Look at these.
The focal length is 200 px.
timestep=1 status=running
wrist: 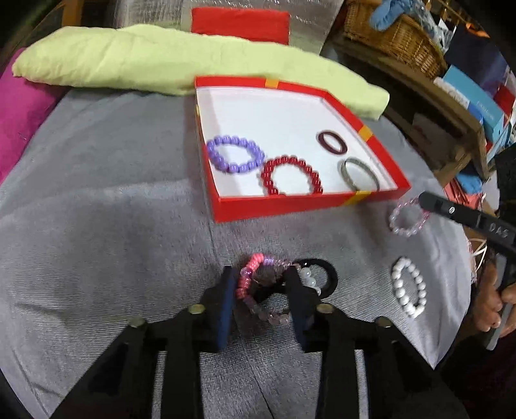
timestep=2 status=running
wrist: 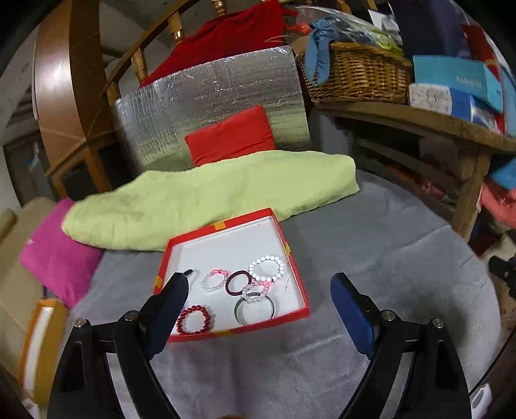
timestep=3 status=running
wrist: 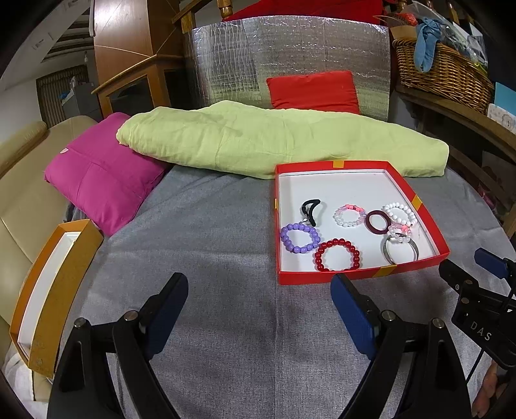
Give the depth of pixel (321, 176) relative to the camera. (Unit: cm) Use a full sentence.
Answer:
From where the picture was taken, pixel (321, 176) is about 39.8 cm away.
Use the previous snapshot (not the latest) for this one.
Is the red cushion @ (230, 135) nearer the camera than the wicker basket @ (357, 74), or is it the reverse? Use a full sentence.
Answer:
Of the two, the red cushion @ (230, 135) and the wicker basket @ (357, 74), the one nearest the camera is the wicker basket.
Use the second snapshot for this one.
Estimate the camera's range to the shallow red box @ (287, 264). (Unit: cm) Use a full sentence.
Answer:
The shallow red box @ (287, 264) appears at a camera distance of 34.5 cm.
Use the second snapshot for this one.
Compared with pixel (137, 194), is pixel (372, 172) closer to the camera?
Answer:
no
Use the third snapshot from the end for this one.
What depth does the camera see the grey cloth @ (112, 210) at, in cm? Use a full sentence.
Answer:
The distance between the lens and the grey cloth @ (112, 210) is 13.3 cm.
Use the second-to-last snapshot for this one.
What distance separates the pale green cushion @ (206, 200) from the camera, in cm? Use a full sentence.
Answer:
The range from the camera to the pale green cushion @ (206, 200) is 48.9 cm.
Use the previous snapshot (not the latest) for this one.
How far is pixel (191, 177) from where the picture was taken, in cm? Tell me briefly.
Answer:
From the lens, pixel (191, 177) is about 67.9 cm away.
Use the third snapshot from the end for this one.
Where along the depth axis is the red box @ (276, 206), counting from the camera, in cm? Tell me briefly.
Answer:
The camera depth at the red box @ (276, 206) is 15.4 cm.
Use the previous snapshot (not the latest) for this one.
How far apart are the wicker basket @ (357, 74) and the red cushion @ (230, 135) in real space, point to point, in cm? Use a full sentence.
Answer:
The distance of the wicker basket @ (357, 74) from the red cushion @ (230, 135) is about 61.2 cm.
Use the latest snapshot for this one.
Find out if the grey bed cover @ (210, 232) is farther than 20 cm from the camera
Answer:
yes
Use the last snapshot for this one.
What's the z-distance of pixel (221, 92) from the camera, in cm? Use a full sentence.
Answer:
From the look of it, pixel (221, 92) is 84.0 cm from the camera.
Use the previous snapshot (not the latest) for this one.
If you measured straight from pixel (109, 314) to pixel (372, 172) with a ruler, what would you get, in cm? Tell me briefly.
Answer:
Between pixel (109, 314) and pixel (372, 172), the distance is 118.9 cm.
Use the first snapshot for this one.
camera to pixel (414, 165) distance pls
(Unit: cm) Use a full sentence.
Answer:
The estimated depth of pixel (414, 165) from the camera is 36.2 cm.
